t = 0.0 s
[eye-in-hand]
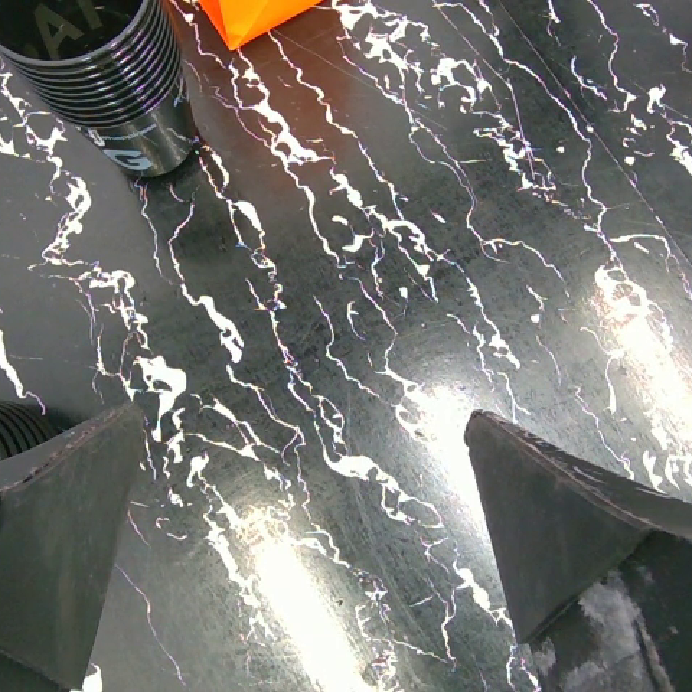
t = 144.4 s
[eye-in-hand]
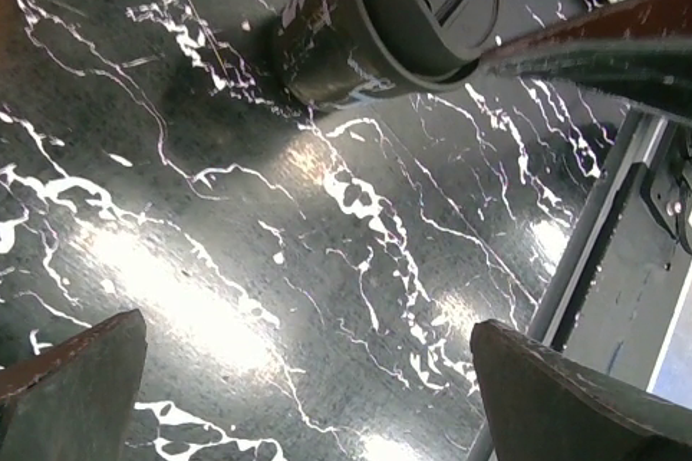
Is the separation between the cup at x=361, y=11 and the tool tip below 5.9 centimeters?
No
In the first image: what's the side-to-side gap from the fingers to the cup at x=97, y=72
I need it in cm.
left 10.6
